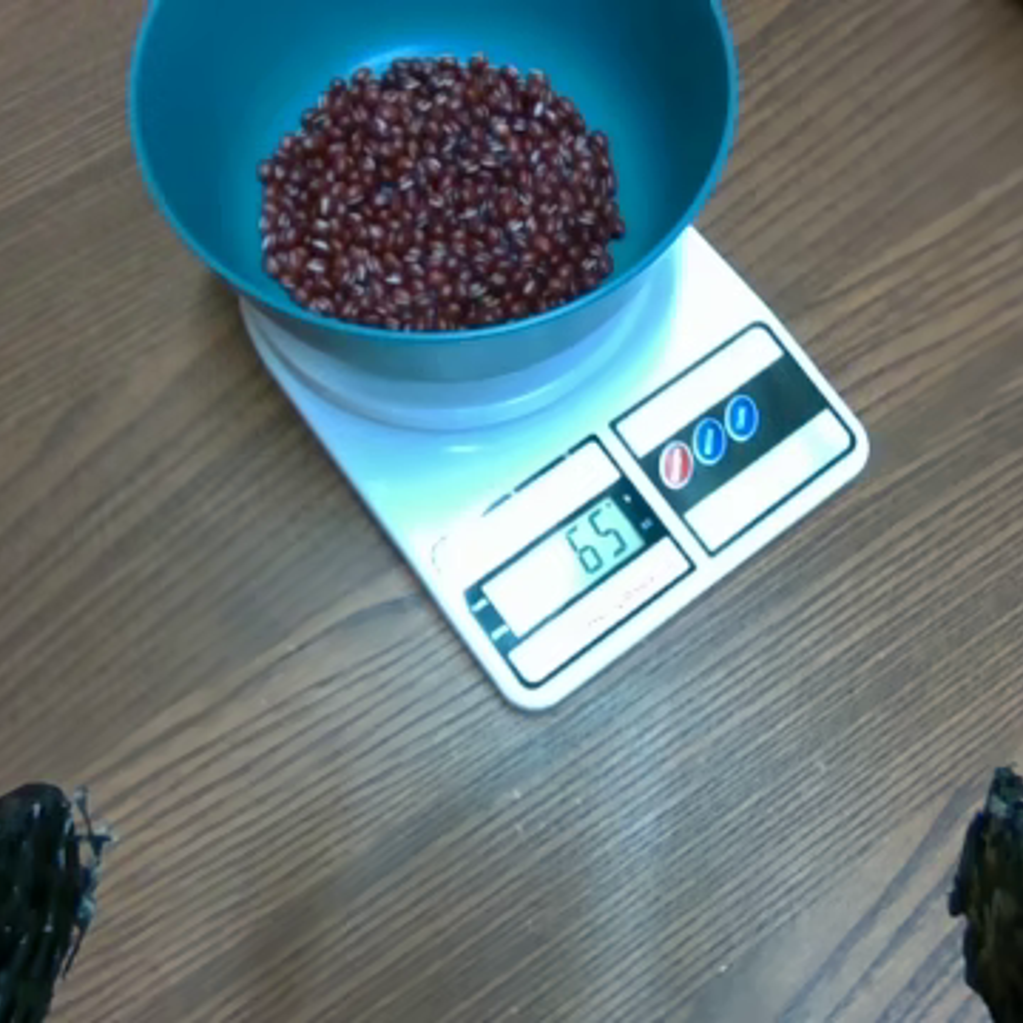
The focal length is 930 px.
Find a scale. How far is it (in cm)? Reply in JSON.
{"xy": [575, 484], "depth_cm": 30.3}
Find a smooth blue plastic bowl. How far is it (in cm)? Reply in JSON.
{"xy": [240, 58], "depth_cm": 28.9}
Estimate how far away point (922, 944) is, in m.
0.280
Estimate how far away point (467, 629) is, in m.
0.290
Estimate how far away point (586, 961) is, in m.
0.277
